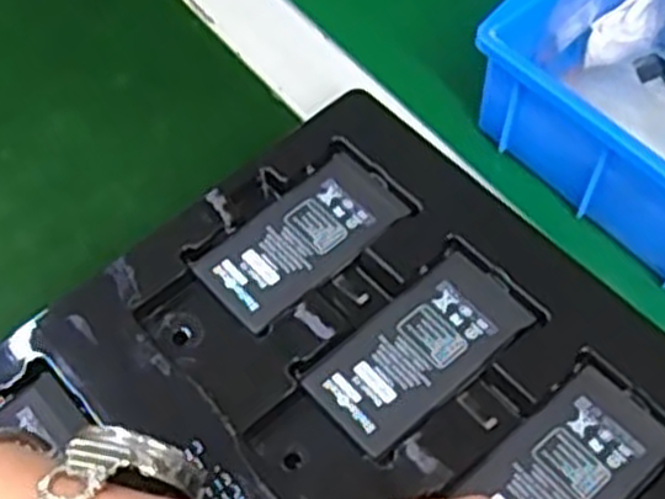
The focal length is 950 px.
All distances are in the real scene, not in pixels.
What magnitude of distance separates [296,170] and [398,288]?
0.073 metres

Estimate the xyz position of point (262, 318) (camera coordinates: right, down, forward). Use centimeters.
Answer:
(-2.8, 2.8, 38.0)

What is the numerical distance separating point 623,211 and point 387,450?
147 mm

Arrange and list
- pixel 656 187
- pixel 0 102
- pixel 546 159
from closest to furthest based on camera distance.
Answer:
pixel 656 187, pixel 546 159, pixel 0 102

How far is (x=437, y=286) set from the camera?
1.259ft

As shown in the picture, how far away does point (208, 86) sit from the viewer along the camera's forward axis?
475 millimetres

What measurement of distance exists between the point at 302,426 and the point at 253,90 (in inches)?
7.40

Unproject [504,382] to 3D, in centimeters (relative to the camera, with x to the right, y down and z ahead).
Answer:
(6.5, 5.1, 36.3)

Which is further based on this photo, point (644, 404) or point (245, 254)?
point (245, 254)

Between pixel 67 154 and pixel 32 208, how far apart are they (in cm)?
3.3

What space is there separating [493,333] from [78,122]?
0.229m

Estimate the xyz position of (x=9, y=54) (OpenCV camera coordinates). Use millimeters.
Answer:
(-167, -101, 485)

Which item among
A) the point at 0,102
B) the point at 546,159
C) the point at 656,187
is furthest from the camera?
the point at 0,102

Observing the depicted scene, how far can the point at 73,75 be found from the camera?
47.4 cm

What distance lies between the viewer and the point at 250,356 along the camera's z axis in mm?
371

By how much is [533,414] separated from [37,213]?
242 mm

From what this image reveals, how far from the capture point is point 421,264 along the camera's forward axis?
1.276 ft

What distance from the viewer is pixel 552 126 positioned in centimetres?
40.9

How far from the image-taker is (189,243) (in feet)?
1.303

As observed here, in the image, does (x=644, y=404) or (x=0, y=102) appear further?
(x=0, y=102)

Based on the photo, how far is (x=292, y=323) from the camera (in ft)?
1.239

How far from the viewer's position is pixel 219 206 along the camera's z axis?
40.6 centimetres

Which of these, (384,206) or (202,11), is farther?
(202,11)
